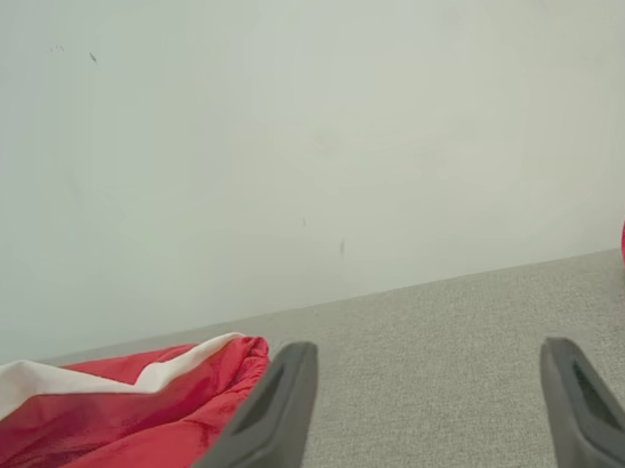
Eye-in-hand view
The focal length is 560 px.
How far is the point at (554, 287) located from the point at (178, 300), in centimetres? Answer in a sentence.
The direct distance between the point at (554, 287) and the point at (178, 300) works out to 48.1 centimeters.

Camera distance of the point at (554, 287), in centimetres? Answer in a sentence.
The camera is separated from the point at (554, 287) by 38.8 centimeters.

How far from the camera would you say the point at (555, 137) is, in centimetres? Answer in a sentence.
From the look of it, the point at (555, 137) is 56.5 centimeters from the camera.

